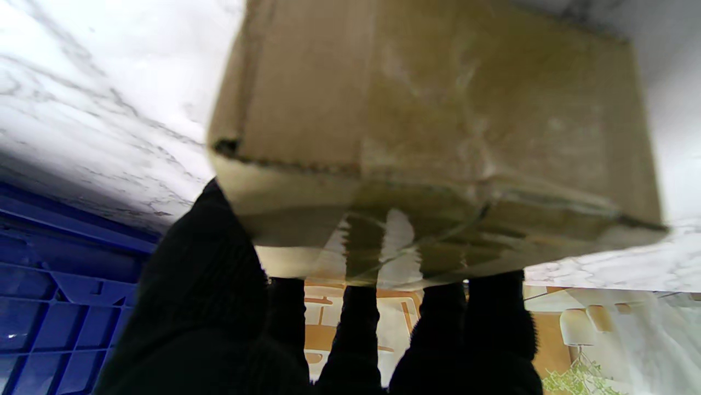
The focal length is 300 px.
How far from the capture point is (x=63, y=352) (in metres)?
0.178

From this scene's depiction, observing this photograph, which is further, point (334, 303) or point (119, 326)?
point (334, 303)

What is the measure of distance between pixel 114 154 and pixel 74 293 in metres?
0.109

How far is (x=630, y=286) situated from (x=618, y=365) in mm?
449

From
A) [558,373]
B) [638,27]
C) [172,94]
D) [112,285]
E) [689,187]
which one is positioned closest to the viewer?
[638,27]

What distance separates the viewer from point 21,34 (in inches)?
2.96

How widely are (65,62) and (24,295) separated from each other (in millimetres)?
153

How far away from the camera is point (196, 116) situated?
0.103 meters

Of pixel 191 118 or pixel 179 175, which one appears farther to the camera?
pixel 179 175

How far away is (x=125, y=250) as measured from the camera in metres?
0.235

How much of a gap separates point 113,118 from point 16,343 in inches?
5.95

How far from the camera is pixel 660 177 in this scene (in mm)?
119

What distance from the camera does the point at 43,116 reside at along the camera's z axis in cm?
11.0

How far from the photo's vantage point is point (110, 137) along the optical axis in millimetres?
121

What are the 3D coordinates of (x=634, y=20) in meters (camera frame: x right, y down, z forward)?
(0.060, -0.039, 0.061)

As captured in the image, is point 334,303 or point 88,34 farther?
point 334,303

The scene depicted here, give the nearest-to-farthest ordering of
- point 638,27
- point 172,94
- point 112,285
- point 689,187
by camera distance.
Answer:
point 638,27, point 172,94, point 689,187, point 112,285

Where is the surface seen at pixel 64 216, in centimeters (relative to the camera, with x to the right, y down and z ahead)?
(-18.0, 0.5, 19.0)

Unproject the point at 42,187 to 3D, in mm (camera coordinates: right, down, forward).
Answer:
(-189, -14, 185)

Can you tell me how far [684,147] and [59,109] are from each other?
21.7 centimetres

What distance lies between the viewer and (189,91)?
0.302 ft

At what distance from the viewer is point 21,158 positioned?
0.146 metres
